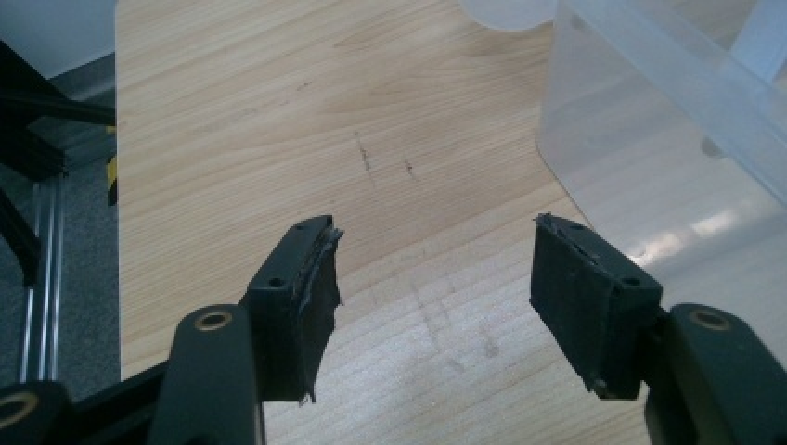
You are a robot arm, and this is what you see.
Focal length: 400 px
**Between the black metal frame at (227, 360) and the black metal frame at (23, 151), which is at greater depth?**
black metal frame at (23, 151)

